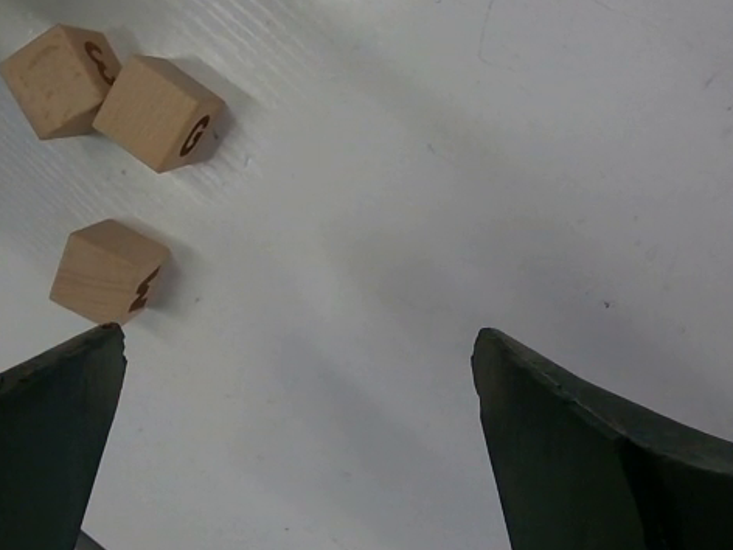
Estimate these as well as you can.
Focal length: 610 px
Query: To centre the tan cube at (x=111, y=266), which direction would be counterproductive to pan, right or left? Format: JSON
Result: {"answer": "right"}
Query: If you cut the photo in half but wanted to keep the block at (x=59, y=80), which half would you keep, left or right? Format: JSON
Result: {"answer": "left"}
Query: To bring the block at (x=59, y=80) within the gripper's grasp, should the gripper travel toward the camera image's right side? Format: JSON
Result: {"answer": "no"}
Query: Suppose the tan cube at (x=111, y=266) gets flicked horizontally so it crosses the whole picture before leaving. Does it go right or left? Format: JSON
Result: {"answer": "right"}
